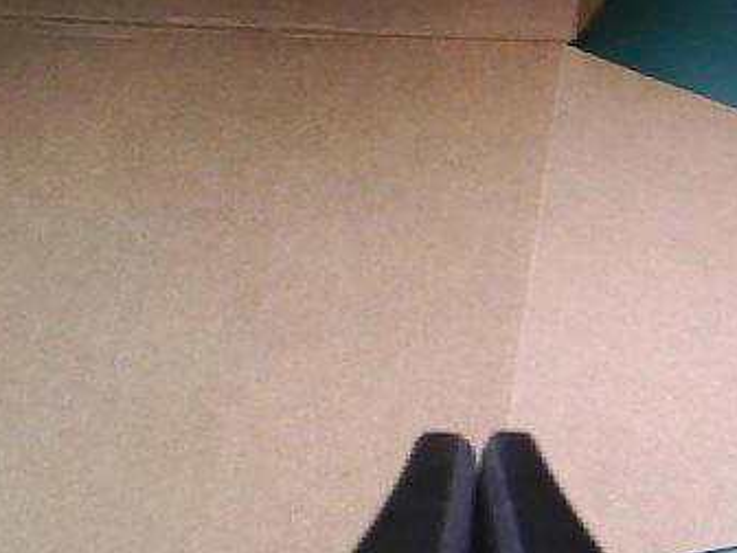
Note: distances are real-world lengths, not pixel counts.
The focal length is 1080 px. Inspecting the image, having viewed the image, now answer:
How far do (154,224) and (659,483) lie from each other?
182mm

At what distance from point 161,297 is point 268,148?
0.061 m

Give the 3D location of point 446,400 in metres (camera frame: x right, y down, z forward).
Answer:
(0.023, 0.037, 0.325)

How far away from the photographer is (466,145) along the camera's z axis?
0.355m

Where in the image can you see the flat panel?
(156, 253)

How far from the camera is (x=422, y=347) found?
0.332 metres

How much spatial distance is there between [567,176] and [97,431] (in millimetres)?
166

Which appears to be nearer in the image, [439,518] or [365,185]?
[439,518]

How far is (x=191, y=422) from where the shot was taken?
13.34 inches

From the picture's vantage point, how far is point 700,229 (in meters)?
0.329

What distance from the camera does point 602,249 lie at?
0.333 metres

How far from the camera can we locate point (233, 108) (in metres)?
0.378

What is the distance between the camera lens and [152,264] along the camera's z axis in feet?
1.189

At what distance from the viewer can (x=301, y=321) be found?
13.53 inches

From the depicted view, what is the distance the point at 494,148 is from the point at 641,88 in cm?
5.3

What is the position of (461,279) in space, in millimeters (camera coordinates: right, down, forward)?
(29, 1, 338)

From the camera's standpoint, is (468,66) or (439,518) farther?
(468,66)
